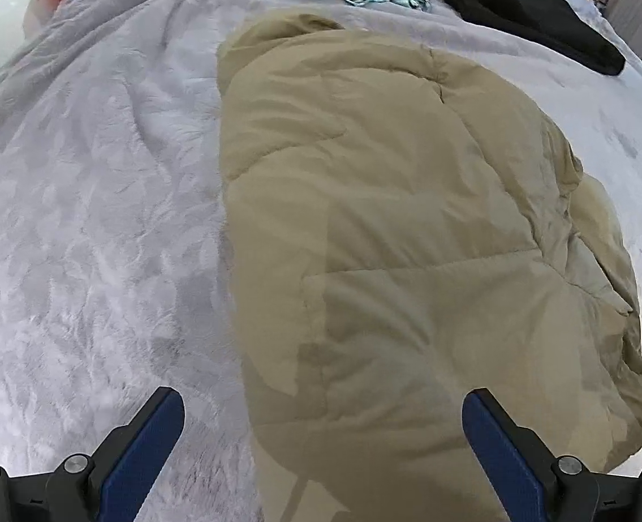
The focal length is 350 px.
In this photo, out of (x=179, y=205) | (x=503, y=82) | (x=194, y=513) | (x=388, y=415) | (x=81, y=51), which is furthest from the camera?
(x=81, y=51)

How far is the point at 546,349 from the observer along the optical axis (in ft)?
0.46

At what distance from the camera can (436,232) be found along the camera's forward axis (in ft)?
0.52

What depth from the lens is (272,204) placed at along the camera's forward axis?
0.553 feet

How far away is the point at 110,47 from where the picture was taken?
34.5cm

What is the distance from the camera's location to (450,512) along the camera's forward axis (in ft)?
0.38

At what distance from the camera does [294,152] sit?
0.17m

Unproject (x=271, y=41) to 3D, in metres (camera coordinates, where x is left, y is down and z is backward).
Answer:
(0.035, -0.161, -0.218)

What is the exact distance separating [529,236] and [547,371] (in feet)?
0.24

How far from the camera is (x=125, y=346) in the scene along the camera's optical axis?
0.715 ft

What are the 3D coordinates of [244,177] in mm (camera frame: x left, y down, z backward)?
(41, -46, -184)

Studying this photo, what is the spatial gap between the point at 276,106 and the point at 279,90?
0.01 m

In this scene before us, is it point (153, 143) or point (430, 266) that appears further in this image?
point (153, 143)

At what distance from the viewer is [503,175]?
0.17m

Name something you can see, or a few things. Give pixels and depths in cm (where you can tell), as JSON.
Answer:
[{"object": "beige quilted puffer jacket", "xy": [390, 245], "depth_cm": 15.5}, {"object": "lilac bed cover", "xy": [64, 257], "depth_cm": 24.7}, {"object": "black garment", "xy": [527, 13]}]

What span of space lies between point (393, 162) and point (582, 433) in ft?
0.55

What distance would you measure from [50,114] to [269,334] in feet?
1.38

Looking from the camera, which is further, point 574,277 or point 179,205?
point 179,205
